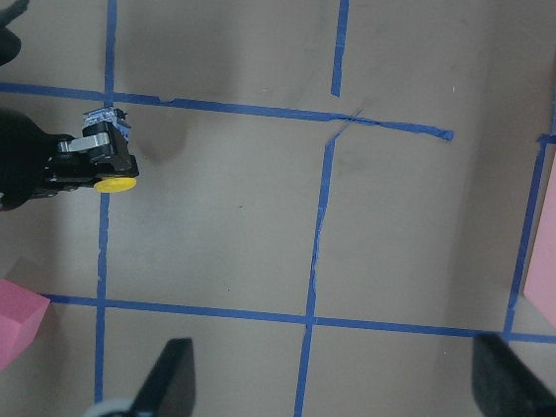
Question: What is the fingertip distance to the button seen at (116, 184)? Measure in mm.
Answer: approx. 318 mm

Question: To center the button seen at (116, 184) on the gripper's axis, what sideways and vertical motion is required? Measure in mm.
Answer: 179 mm left, 28 mm up

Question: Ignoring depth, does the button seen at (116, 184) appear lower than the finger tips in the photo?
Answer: no

